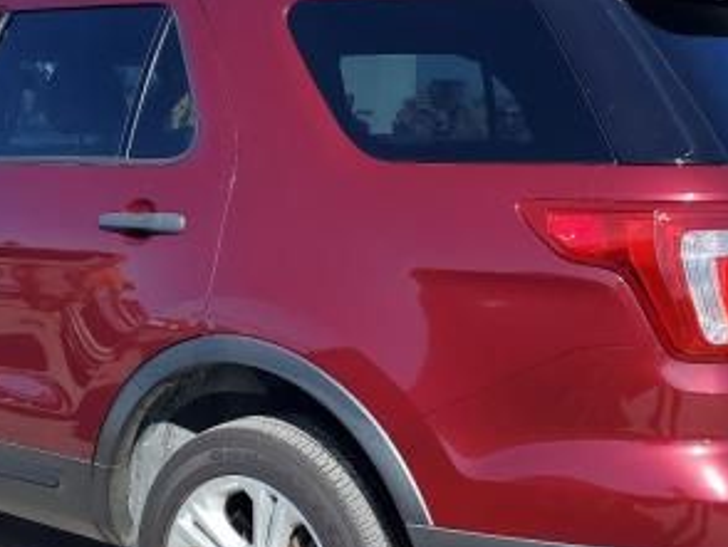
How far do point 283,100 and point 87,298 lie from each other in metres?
0.73

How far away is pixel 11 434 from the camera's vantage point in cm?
345

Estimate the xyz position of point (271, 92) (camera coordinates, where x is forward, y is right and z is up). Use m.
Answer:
(2.99, -0.22, 0.43)

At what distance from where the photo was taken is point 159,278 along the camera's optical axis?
304 centimetres

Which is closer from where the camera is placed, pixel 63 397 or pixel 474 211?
pixel 474 211

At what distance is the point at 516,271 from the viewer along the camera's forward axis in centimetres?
251

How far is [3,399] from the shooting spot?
3.44 metres

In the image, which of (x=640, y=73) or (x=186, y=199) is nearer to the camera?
(x=640, y=73)

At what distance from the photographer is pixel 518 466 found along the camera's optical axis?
8.32 ft

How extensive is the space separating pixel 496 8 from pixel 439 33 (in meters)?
0.14

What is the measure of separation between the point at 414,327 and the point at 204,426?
99 cm

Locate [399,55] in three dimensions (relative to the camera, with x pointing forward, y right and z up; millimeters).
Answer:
(2876, 81, 497)

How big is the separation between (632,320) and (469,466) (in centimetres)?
47

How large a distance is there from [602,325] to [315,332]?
2.17ft

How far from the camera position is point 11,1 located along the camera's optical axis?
3.74m

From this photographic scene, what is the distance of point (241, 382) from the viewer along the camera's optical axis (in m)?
3.03

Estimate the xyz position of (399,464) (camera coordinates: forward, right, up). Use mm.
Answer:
(2668, 76, -407)

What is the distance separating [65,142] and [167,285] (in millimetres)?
667

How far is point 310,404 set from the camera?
2.94 metres

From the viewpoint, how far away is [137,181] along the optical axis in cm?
315
